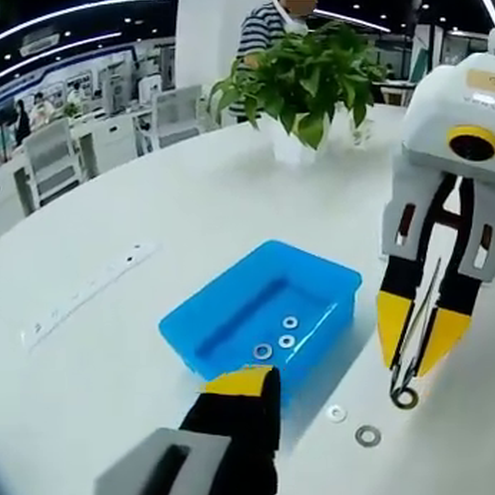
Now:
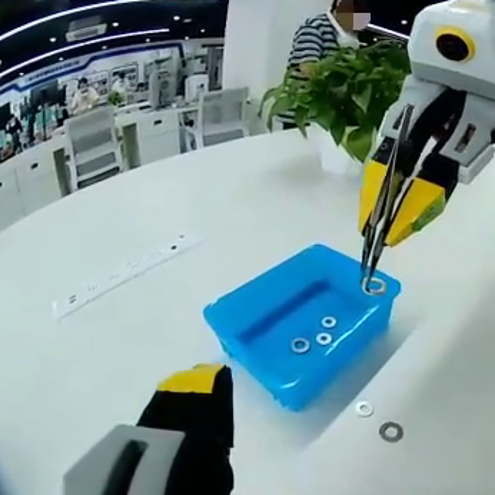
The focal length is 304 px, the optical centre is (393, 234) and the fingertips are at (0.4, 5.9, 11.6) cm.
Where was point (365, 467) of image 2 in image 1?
[345, 476]
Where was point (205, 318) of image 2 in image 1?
[161, 332]
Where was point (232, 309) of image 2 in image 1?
[189, 320]
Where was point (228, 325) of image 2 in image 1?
[186, 338]
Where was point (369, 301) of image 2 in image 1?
[330, 296]
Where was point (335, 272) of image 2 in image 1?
[292, 268]
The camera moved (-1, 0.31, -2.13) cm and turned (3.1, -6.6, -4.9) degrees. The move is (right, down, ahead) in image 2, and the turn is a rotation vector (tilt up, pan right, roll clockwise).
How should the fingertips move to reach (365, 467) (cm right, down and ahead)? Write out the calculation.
Match in image 1: (345, 476)
Lens distortion: too large to triangulate
Depth ~ 18.1 cm
Right of the camera ~ -2.1 cm
Down from the camera ~ 17.8 cm
Offset = (right, down, depth) - fingertips = (-2.1, 17.8, 18.1) - (0.4, 5.9, 11.6) = (-2.5, 11.9, 6.5) cm
Would the fingertips close on that exact spot? no
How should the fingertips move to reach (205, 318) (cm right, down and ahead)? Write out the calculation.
Match in image 1: (161, 332)
Lens distortion: too large to triangulate
Depth ~ 22.5 cm
Right of the camera ~ -16.7 cm
Down from the camera ~ 7.4 cm
Offset = (right, down, depth) - fingertips = (-16.7, 7.4, 22.5) - (0.4, 5.9, 11.6) = (-17.1, 1.5, 10.9) cm
Would the fingertips close on that exact spot? no
